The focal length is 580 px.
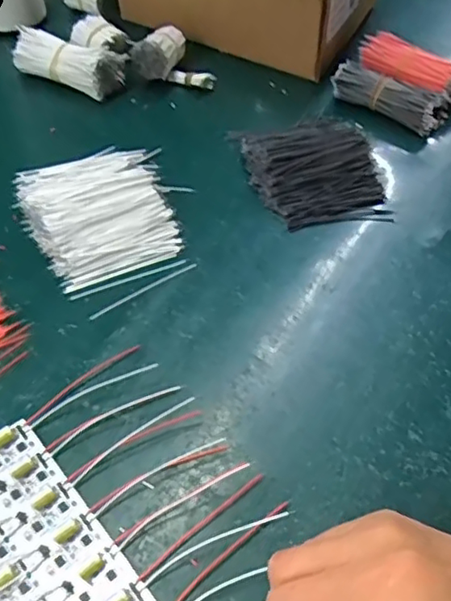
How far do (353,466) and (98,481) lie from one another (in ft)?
0.46

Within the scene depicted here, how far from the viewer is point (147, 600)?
10.90 inches

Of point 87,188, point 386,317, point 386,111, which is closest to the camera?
point 386,317

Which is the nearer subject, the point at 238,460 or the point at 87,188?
the point at 238,460

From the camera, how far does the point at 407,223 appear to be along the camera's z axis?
1.430 feet

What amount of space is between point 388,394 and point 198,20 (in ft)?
1.25

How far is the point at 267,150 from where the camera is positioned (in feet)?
1.48

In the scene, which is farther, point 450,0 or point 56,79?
point 450,0

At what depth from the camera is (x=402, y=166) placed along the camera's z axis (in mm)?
476

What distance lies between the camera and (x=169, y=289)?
1.306 ft

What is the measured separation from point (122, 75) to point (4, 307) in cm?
24.8

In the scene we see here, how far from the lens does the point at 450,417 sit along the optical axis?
1.097ft

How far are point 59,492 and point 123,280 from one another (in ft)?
0.49

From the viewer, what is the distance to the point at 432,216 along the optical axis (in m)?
0.44

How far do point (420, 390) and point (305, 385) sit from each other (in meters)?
0.07

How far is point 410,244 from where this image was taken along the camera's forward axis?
423 mm

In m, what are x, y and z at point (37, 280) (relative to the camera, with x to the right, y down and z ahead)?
(-0.126, -0.013, 0.402)

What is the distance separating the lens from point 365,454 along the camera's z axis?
1.058 feet

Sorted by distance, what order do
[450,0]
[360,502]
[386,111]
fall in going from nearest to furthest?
[360,502], [386,111], [450,0]

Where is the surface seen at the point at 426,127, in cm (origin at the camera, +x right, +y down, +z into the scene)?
(16.6, -14.3, 48.4)

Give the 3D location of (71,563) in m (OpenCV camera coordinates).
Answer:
(-0.076, 0.131, 0.287)

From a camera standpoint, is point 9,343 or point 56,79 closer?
point 9,343

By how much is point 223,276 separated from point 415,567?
0.24m
